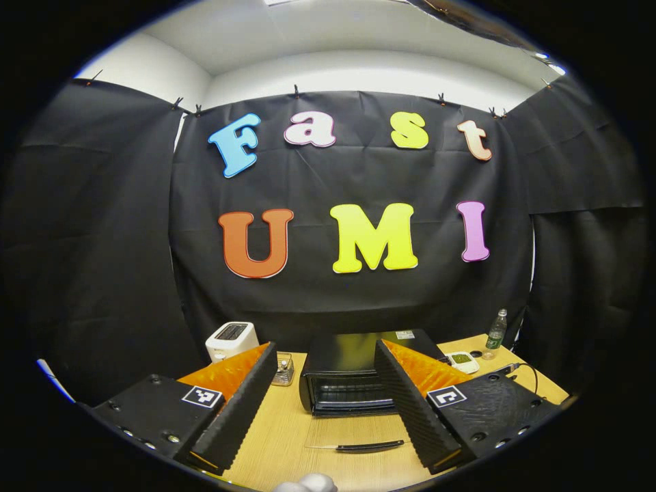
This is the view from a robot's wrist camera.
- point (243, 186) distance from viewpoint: 79.0 centimeters
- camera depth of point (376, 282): 76.0 centimeters
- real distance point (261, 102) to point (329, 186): 60.5 centimeters
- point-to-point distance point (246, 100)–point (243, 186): 54.5 centimeters
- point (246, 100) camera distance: 77.8 centimeters
